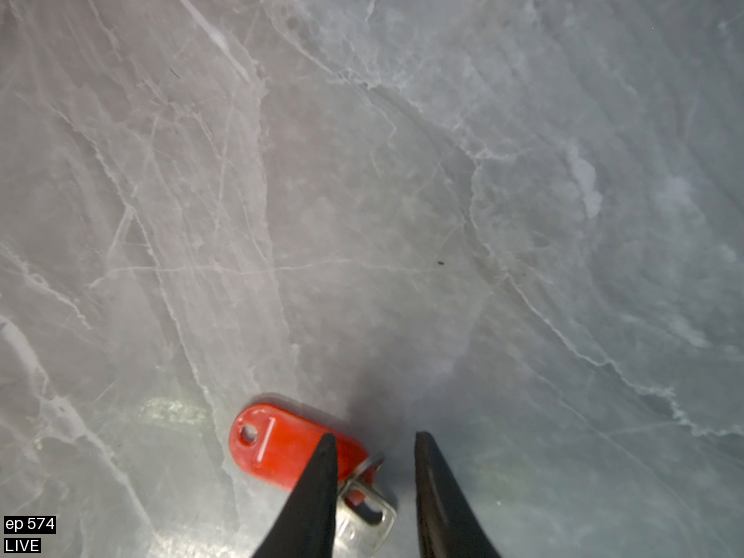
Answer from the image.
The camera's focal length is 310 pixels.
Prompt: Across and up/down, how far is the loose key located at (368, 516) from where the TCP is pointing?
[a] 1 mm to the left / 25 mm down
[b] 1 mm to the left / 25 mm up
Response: [a]

